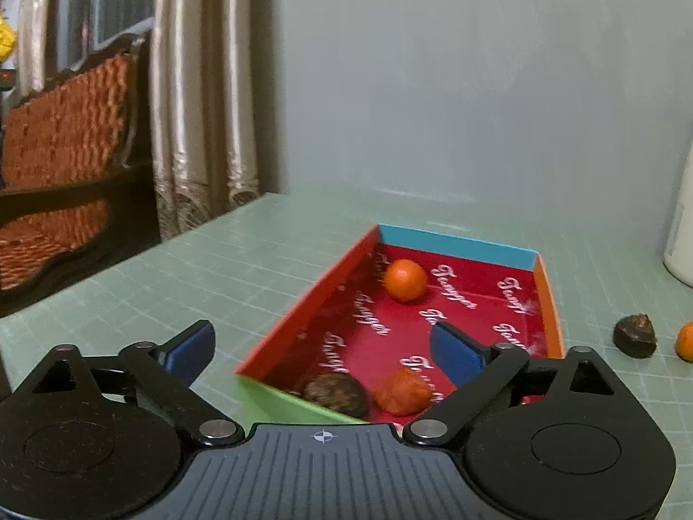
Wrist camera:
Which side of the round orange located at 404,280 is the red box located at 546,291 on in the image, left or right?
right

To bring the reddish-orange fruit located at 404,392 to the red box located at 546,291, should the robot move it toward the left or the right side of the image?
right

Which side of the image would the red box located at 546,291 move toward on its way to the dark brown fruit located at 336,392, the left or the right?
left

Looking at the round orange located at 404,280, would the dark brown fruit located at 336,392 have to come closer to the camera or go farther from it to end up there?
farther

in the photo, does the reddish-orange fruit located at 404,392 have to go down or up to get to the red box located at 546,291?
up

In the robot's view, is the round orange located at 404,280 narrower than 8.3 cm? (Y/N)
Y.

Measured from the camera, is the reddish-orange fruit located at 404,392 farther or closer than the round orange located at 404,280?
closer

